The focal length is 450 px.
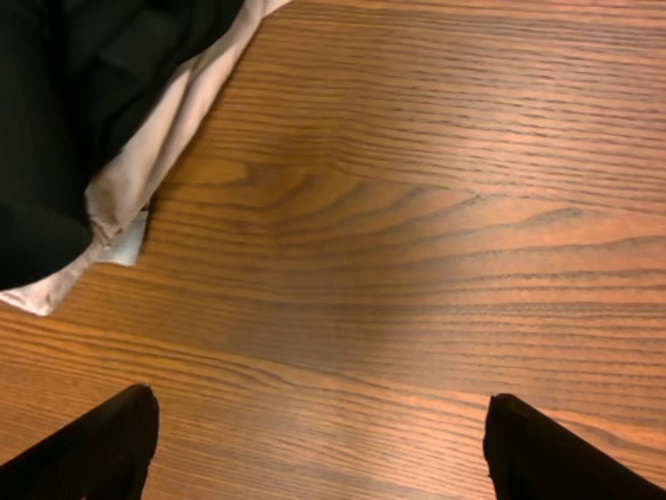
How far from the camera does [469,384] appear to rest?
10.70 inches

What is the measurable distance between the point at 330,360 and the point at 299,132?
5.47 inches

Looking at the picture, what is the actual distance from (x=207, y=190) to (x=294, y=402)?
145mm

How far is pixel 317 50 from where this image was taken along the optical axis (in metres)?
0.245

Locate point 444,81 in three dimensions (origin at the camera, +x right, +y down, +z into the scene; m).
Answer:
(0.059, -0.089, 0.239)

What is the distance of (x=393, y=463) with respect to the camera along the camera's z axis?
0.954 ft

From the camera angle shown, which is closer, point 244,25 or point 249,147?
point 244,25

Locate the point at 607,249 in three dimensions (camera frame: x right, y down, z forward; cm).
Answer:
(14.8, 0.0, 24.4)

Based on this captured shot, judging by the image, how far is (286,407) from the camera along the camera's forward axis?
294mm

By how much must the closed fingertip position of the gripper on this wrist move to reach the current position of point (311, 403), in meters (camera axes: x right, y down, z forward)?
(-0.011, 0.065, 0.195)

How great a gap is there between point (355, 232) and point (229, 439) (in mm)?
168

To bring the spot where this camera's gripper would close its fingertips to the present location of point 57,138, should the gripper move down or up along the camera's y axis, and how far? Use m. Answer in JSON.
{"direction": "up", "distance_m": 0.070}

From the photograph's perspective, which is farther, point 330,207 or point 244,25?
point 330,207

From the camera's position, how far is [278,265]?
274mm

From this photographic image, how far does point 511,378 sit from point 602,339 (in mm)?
55

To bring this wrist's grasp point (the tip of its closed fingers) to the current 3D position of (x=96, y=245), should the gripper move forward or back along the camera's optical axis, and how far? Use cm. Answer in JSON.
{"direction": "forward", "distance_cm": 9.5}

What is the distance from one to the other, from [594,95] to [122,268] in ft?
0.955

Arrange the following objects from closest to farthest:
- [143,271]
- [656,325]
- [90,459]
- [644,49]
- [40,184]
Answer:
[90,459]
[40,184]
[644,49]
[656,325]
[143,271]

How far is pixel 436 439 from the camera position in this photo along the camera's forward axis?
283mm

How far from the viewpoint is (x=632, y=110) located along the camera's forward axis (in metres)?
0.229

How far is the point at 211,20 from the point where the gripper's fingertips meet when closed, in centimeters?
14.2

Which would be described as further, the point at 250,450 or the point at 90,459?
the point at 250,450

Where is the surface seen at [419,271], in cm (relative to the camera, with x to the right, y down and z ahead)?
(5.0, 1.2, 26.2)

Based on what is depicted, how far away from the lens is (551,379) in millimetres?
264

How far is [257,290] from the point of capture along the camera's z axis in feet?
0.916

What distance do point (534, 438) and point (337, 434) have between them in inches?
9.29

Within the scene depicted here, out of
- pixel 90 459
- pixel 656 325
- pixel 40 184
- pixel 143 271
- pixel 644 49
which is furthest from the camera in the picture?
pixel 143 271
